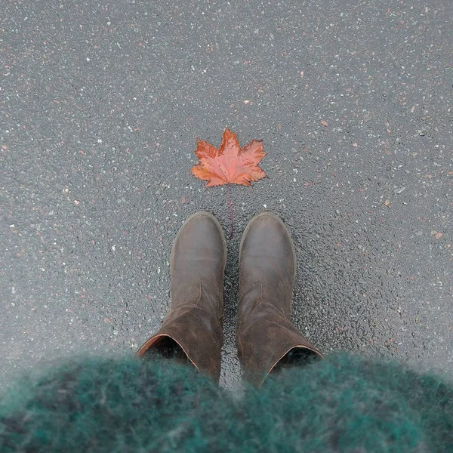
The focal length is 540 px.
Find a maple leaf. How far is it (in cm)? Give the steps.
Pixel: (229, 164)
Opposite edges: (192, 167), (259, 162)
Size in the image = √((259 − 192)² + (167 − 162)²) = 67 px
Real size ≈ 11.5 cm
Depth = focal length × real size ÷ size in the image = 540 × 11.5 ÷ 67 = 92.7 cm
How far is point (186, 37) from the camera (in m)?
0.933
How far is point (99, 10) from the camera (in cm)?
93.8
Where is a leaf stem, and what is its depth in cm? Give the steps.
Pixel: (230, 212)
Opposite edges: (229, 183), (232, 238)
Size in the image = √((232 − 229)² + (238 − 183)²) = 55 px
Real size ≈ 9.7 cm
Depth = focal length × real size ÷ size in the image = 540 × 9.7 ÷ 55 = 95.2 cm
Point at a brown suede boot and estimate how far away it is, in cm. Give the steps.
Pixel: (268, 301)
Opposite edges: (260, 386), (265, 212)
Size in the image = √((265 − 260)² + (386 − 212)²) = 174 px
Real size ≈ 29.0 cm
Depth = focal length × real size ÷ size in the image = 540 × 29.0 ÷ 174 = 90.0 cm
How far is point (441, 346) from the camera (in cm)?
92.7
